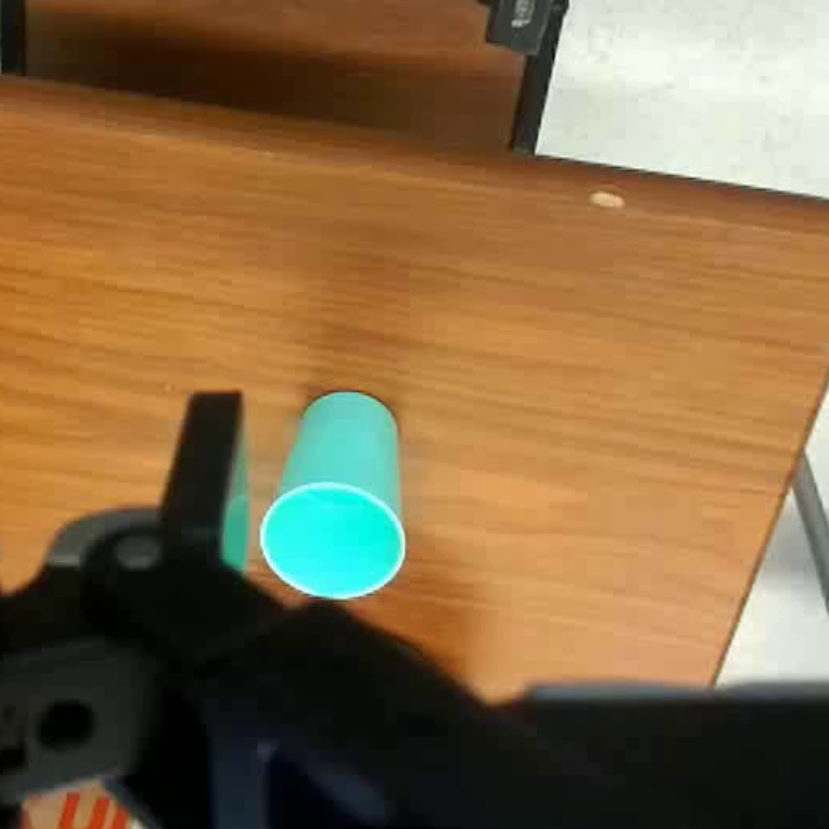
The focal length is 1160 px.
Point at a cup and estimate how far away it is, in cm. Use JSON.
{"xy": [335, 496], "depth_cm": 40.5}
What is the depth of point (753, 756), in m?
0.094
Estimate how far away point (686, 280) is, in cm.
41.2
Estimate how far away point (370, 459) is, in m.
0.405
